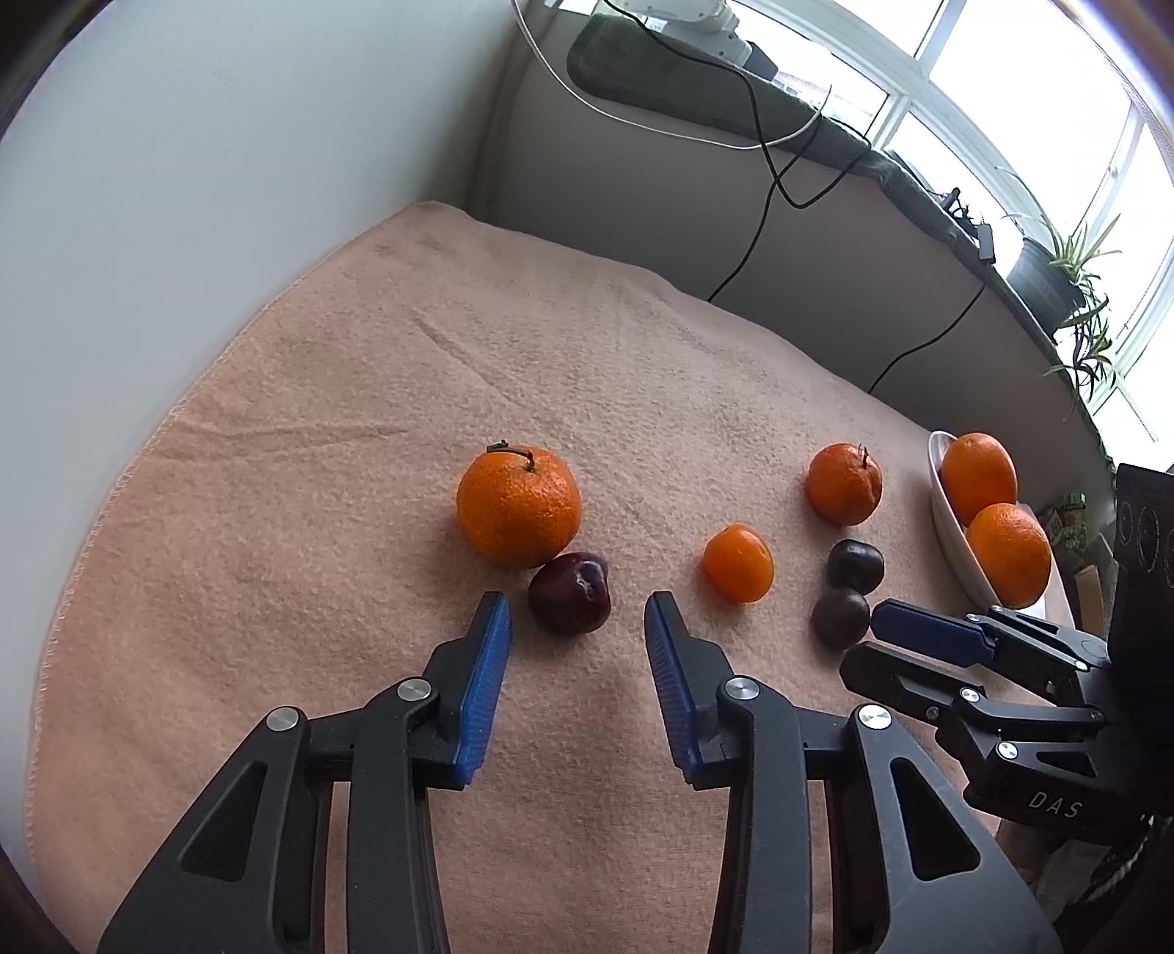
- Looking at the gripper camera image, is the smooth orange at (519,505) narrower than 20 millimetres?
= No.
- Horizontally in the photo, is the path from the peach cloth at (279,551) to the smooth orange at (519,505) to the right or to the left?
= right
